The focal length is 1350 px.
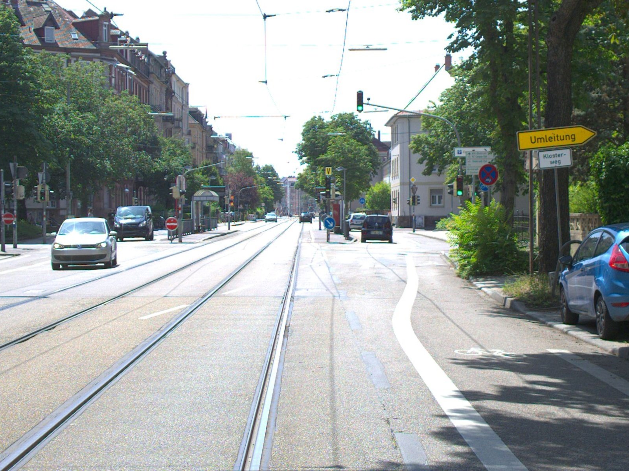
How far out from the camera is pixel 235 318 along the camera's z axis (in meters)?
18.9

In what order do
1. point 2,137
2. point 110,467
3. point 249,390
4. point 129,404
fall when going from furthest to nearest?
point 2,137
point 249,390
point 129,404
point 110,467

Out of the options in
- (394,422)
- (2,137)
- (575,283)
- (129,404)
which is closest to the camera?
(394,422)

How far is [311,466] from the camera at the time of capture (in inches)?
315

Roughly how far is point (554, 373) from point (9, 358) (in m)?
5.44

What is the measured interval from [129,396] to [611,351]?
23.2ft

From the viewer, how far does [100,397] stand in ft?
35.6

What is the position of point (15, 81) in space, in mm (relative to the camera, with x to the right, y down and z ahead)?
(-17074, -8783, 76803)

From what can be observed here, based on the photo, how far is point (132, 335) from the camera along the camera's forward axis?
16137mm

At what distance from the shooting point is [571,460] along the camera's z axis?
8565 mm

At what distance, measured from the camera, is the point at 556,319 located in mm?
20442

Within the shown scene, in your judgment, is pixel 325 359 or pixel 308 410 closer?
pixel 308 410

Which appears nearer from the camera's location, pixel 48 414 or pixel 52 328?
pixel 48 414

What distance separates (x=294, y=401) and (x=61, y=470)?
3.23 metres

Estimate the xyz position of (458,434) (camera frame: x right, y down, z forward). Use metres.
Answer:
(0.99, 1.36, 9.29)

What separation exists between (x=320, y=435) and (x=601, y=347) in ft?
26.7

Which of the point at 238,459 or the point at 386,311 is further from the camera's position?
the point at 386,311

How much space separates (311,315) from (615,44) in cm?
1757

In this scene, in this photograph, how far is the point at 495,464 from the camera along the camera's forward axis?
324 inches

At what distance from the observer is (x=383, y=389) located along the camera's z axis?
451 inches

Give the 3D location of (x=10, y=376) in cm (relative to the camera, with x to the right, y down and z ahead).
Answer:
(-274, 126, 1210)

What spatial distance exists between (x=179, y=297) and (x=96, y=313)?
4.09 meters

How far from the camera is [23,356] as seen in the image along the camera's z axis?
13.9m
